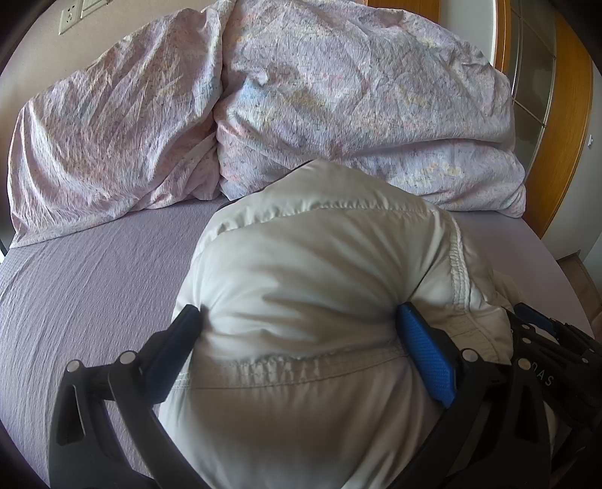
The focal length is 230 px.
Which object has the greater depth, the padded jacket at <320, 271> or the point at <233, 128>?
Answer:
the point at <233, 128>
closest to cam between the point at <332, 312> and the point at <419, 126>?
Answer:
the point at <332, 312>
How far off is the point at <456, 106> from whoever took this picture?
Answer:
about 23.2 cm
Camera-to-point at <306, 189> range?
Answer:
about 11.1 cm
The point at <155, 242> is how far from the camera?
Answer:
about 23.0 cm
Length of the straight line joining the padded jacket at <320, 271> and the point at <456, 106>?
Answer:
about 33.7 cm
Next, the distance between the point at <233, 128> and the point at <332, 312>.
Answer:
about 24.6 cm
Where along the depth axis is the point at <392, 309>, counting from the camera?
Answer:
about 10.6 cm
